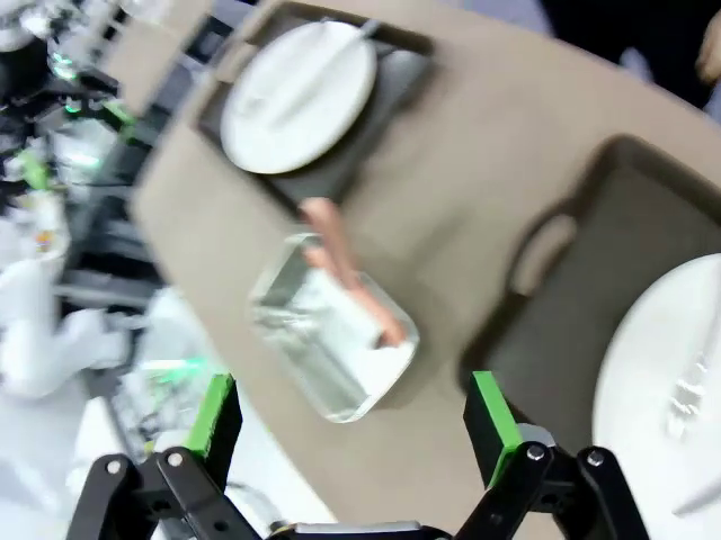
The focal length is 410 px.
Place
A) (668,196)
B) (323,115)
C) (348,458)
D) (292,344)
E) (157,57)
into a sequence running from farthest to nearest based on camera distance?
(157,57) → (323,115) → (292,344) → (348,458) → (668,196)

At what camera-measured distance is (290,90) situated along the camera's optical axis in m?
0.553

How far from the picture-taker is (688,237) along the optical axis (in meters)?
0.280

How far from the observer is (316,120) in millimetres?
508

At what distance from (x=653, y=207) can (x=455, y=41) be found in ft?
1.007

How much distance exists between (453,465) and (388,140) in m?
0.364

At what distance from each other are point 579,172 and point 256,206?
0.420m

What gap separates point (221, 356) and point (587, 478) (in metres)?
0.535

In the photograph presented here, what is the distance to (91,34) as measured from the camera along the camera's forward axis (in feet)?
7.964

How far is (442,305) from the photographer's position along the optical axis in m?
0.397

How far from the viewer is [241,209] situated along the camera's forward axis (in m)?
0.579

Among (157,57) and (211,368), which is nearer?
(211,368)

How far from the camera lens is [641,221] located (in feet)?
1.008

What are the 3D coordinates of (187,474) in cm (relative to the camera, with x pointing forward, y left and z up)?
(8.7, 4.3, -4.9)

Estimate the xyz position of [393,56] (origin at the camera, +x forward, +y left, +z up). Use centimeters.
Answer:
(48.0, -4.2, 28.8)

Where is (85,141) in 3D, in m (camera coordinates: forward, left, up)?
(1.487, 1.258, 0.621)

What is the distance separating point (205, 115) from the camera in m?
0.657

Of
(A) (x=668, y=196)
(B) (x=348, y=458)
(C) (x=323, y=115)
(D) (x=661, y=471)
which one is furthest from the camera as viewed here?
(C) (x=323, y=115)

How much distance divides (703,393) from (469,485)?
0.234m

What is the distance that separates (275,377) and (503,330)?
28.2 centimetres

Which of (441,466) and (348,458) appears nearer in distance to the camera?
(441,466)

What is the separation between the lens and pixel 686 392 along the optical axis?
0.259 meters
